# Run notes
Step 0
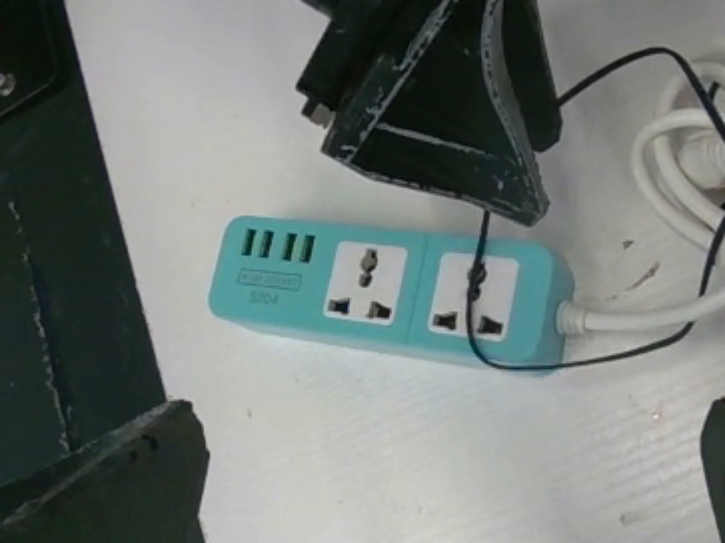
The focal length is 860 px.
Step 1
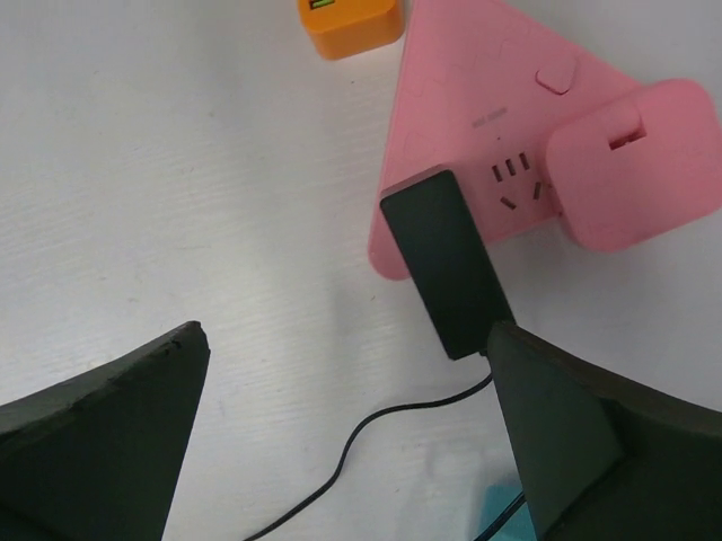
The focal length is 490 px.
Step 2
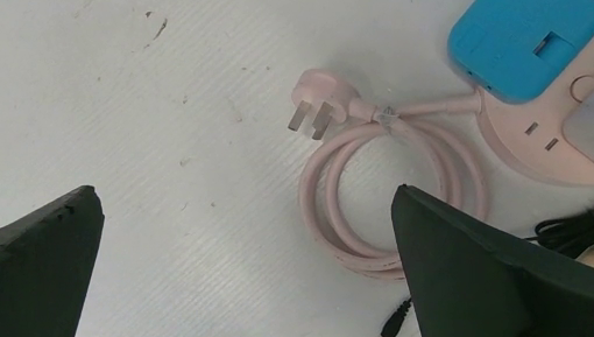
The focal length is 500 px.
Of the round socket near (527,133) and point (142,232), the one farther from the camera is point (142,232).
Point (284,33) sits 0.334 m from the camera.
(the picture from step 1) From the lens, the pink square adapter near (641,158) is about 0.192 m away.
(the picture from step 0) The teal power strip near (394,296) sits 0.359 m from the camera.
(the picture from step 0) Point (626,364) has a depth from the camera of 0.340 m.
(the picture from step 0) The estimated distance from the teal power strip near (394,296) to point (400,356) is 0.038 m.
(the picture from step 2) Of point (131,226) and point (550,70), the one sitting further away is point (131,226).
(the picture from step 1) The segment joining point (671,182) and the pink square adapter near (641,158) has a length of 0.015 m.
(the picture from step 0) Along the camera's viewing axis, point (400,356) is 0.385 m out.
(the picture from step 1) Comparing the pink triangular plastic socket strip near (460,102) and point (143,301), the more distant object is point (143,301).
